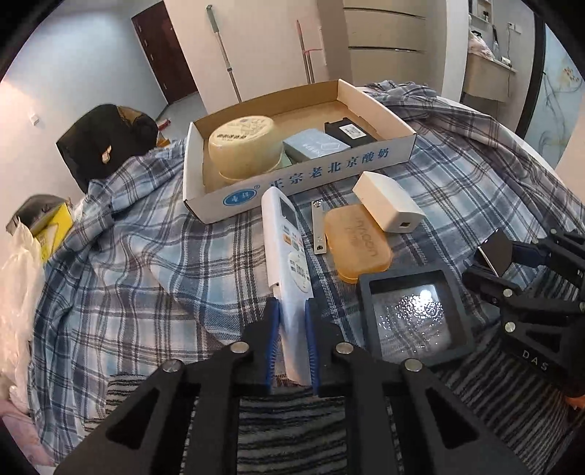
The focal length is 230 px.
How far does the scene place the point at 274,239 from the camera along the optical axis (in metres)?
0.142

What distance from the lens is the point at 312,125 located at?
10.93 inches

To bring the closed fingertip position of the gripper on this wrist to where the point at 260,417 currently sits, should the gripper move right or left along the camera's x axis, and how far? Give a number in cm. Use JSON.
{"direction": "left", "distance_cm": 1.9}

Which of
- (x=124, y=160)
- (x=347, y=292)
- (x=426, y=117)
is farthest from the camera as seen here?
(x=124, y=160)

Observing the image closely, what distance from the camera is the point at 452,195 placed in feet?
0.605

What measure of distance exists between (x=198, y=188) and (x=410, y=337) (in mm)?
238

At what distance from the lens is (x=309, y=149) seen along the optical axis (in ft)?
0.715

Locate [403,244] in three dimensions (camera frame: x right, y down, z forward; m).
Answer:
(0.091, -0.002, 0.167)

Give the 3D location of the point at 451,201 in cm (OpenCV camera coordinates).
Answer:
(16.0, -4.6, 18.1)

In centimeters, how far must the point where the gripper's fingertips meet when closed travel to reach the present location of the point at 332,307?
3.6

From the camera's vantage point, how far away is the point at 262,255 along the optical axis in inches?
7.12

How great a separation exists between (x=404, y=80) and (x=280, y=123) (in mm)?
1283

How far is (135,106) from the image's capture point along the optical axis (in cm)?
208.1

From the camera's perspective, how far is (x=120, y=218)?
0.251m

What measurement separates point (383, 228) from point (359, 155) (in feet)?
0.272

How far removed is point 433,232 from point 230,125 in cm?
22.0

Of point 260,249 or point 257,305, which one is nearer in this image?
point 257,305

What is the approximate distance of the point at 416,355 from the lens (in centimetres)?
11.5

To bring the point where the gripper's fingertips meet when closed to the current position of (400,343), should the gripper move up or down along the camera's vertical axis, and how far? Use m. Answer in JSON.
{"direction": "down", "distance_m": 0.028}

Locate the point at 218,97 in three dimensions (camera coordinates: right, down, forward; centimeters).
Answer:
(-52.8, -107.9, 129.4)

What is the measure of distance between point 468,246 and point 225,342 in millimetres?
211

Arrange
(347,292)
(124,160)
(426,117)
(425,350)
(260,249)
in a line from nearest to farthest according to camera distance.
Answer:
(425,350), (347,292), (260,249), (426,117), (124,160)

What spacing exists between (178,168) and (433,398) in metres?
0.357

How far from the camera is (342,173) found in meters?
0.208

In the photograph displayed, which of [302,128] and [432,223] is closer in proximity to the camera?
[432,223]

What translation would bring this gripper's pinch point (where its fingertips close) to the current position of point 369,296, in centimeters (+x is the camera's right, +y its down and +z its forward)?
(4.8, -0.4, 0.1)

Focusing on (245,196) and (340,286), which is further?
(245,196)
